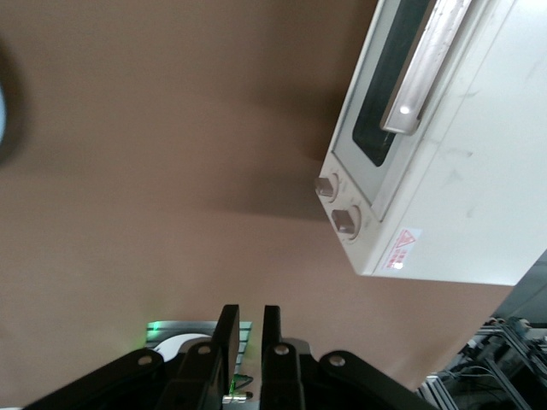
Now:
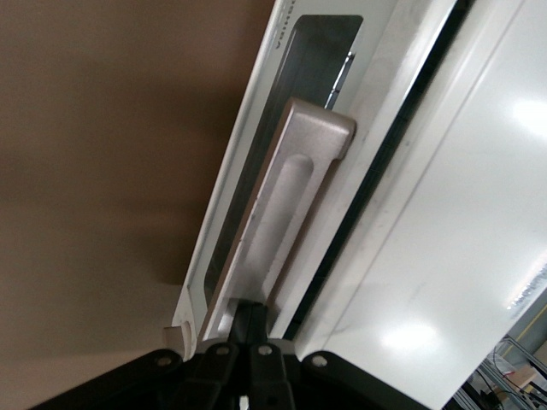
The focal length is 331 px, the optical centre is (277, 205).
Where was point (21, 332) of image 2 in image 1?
[216, 186]
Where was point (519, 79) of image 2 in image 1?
out of view
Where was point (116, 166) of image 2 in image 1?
[286, 53]
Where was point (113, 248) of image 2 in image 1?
[278, 123]
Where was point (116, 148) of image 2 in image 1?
[287, 38]
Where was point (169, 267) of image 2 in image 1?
[314, 144]
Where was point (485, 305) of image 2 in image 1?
out of view
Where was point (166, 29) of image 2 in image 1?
out of view
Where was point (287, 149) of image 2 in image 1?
out of view
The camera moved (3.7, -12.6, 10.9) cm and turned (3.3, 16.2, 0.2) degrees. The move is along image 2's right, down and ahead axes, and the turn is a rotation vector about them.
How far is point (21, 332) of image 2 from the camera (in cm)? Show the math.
Same point in image 1: (216, 186)
Lens distortion: small
Corrected for the turn = (216, 186) rotated by (-3.3, -16.2, -0.2) degrees = (111, 205)
Disparity in y = 205 - 332 = -127 px
Pixels from centre = 205 - 205 = 0 px
Depth = (focal length * move down - pixels from centre * move ahead) / disparity = (331 * (-12.6) - 0 * 10.9) / (-127) = (-4170.6 - 0) / (-127) = -4170.6 / (-127) = 32.8 cm
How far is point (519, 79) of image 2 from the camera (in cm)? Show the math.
Same point in image 1: out of view, so can't triangulate
Depth by eye ≈ 12.2 cm
